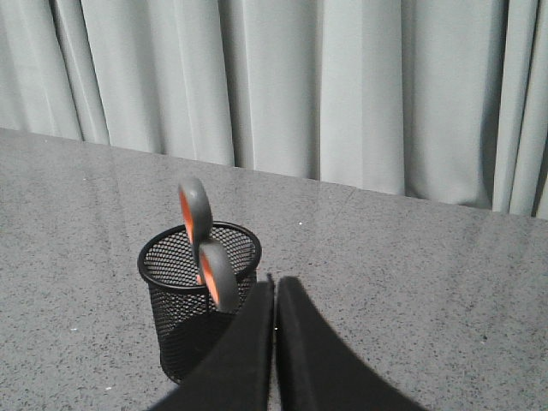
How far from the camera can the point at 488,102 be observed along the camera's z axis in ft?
1.85

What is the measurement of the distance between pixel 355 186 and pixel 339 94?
0.462ft

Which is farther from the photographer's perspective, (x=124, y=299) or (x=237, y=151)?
(x=237, y=151)

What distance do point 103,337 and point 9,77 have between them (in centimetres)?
74.7

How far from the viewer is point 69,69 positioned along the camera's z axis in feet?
2.59

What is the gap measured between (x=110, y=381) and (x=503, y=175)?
1.712ft

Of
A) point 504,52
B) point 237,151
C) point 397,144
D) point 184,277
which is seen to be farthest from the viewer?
point 237,151

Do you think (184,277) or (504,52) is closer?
(184,277)

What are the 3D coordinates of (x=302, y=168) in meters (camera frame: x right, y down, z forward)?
(0.042, -0.047, 0.684)

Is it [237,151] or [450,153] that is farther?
[237,151]

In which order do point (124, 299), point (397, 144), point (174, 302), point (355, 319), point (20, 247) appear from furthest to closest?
point (397, 144), point (20, 247), point (124, 299), point (355, 319), point (174, 302)

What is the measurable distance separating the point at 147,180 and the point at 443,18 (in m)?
0.48

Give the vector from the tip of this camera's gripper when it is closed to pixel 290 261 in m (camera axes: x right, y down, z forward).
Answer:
(0.014, 0.040, 0.347)

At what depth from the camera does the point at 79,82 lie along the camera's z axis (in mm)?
782

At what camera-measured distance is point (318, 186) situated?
0.64 m

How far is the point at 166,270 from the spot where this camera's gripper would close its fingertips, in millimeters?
232

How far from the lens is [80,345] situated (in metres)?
0.36

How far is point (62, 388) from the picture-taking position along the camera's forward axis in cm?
31.7

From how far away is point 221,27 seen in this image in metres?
0.66

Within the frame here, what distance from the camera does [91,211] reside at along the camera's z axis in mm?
572

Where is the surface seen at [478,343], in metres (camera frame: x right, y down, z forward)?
(0.169, 0.123, 0.355)

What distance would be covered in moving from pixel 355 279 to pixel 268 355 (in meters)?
0.37

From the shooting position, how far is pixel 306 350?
0.08 metres

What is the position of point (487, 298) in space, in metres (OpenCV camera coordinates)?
(0.203, 0.098, 0.408)

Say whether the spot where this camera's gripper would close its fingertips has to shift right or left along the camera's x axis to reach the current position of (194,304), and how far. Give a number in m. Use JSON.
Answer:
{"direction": "left", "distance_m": 0.054}

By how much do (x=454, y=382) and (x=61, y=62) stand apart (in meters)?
0.81

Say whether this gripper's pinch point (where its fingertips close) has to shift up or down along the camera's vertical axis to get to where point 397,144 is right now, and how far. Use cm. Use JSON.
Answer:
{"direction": "up", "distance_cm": 10.8}
